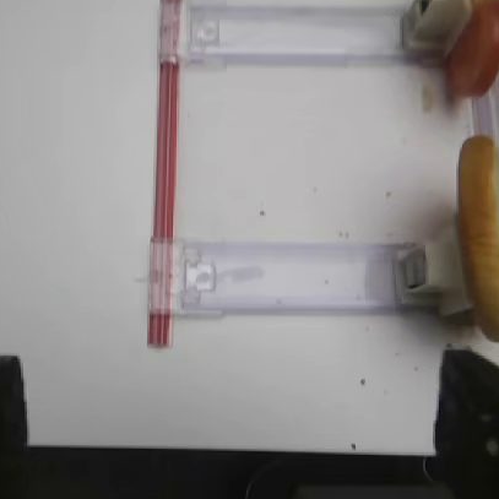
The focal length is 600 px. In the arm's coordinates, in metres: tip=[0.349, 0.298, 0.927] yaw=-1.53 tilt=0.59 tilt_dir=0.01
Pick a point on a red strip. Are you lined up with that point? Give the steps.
Red strip: pixel (159, 321)
Going straight down, the gripper lands at: (219, 392)
Offset right in the picture: about -0.029 m
Offset up in the picture: about 0.033 m
Picture right, in the arm's axes = (cos(yaw), sin(yaw)) = (cos(-1.53), sin(-1.53)) = (0.041, -0.999)
Picture up, in the arm's axes = (-sin(yaw), cos(yaw)) = (0.999, 0.041)
Move = offset right * picture right + offset up * picture up = -0.029 * (0.041, -0.999) + 0.033 * (0.999, 0.041) = (0.032, 0.030) m
Target = tip + move = (0.349, 0.298) + (0.032, 0.030) = (0.381, 0.328) m
Length of the move = sqrt(0.032^2 + 0.030^2) = 0.044 m
Lined up (within 0.02 m)? 0.044 >= 0.02, so no
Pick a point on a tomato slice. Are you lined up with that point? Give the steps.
Tomato slice: pixel (476, 58)
Going straight down, the gripper lands at: (219, 392)
Offset right in the picture: about 0.118 m
Offset up in the picture: about 0.149 m
Picture right, in the arm's axes = (cos(yaw), sin(yaw)) = (cos(-1.53), sin(-1.53)) = (0.041, -0.999)
Picture up, in the arm's axes = (-sin(yaw), cos(yaw)) = (0.999, 0.041)
Move = offset right * picture right + offset up * picture up = 0.118 * (0.041, -0.999) + 0.149 * (0.999, 0.041) = (0.154, -0.112) m
Target = tip + move = (0.349, 0.298) + (0.154, -0.112) = (0.503, 0.186) m
Length of the move = sqrt(0.154^2 + (-0.112)^2) = 0.190 m
Lined up (within 0.02 m)? 0.190 >= 0.02, so no
